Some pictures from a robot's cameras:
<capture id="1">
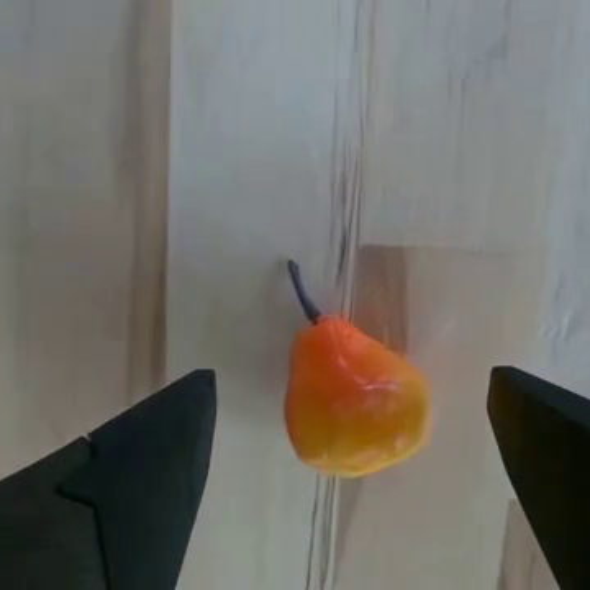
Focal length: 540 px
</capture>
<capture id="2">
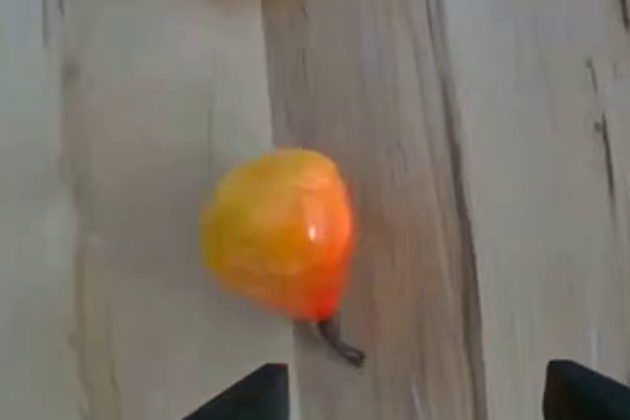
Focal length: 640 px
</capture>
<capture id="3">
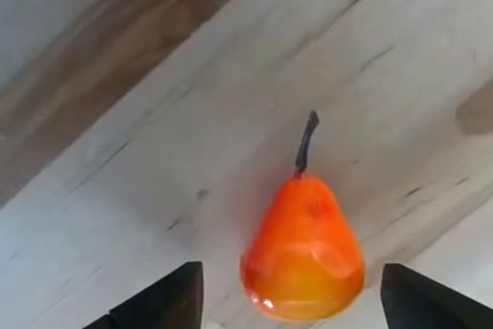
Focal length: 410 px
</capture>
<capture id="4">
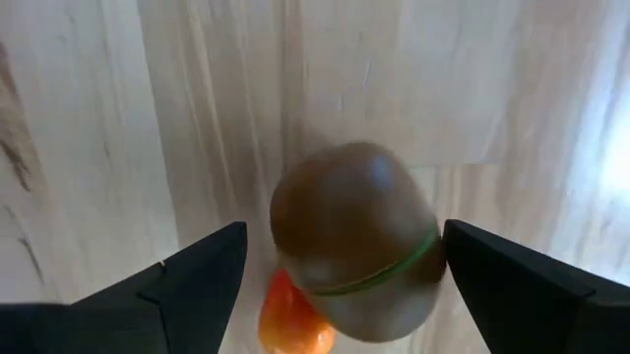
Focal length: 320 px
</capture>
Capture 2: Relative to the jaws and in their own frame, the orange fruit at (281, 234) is 1.1 in left, 0.8 in up and 0.7 in forward.
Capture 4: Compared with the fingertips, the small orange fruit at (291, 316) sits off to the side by 0.8 in left.
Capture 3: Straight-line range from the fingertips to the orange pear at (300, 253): 0.7 in.
